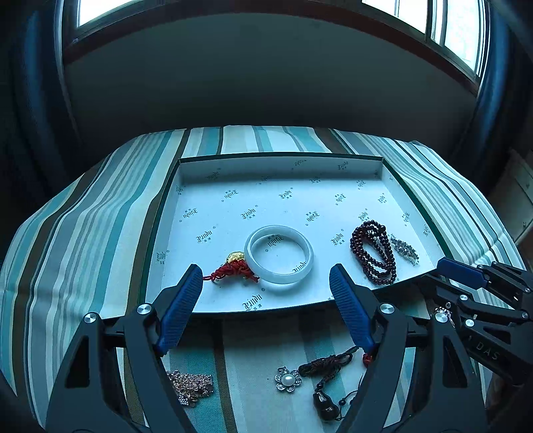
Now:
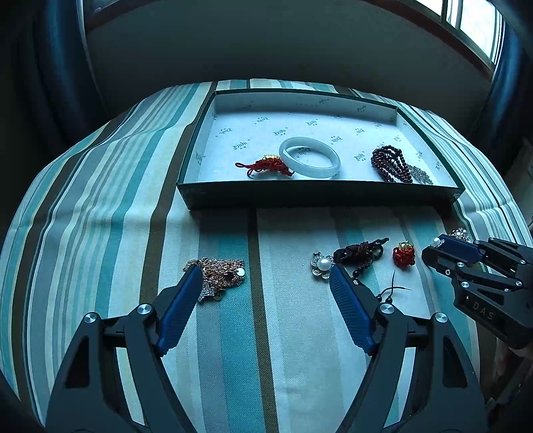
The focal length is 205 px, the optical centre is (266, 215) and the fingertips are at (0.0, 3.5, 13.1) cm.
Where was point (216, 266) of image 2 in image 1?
[187, 383]
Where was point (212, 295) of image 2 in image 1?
[186, 404]
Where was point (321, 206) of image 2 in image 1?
[290, 317]
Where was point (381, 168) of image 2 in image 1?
[361, 256]
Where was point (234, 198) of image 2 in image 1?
[197, 319]
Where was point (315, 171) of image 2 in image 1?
[282, 278]
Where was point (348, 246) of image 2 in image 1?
[313, 361]
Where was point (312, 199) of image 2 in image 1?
[278, 316]
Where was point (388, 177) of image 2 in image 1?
[367, 265]
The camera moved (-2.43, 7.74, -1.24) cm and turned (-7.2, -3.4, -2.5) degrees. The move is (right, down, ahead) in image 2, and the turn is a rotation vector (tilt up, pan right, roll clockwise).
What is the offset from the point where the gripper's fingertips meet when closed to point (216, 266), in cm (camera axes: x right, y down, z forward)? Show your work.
Same point in image 1: (187, 383)
Lens distortion: too large to triangulate
Depth ≈ 14.6 cm
Right of the camera ≈ -3.7 cm
Down from the camera ≈ 3.8 cm
From the fingertips = (right, down, depth) − fingertips = (-3.7, 3.8, 14.6) − (0.0, 3.5, 13.1) = (-3.7, 0.3, 1.5) cm
Between the fingers? maybe
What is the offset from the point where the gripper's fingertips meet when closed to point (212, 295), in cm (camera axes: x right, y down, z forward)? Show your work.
Same point in image 1: (186, 404)
Lens distortion: too large to triangulate
Depth ≈ 13.3 cm
Right of the camera ≈ -3.9 cm
Down from the camera ≈ 5.6 cm
From the fingertips = (right, down, depth) − fingertips = (-3.9, 5.6, 13.3) − (0.0, 3.5, 13.1) = (-3.9, 2.1, 0.2) cm
Between the fingers? no
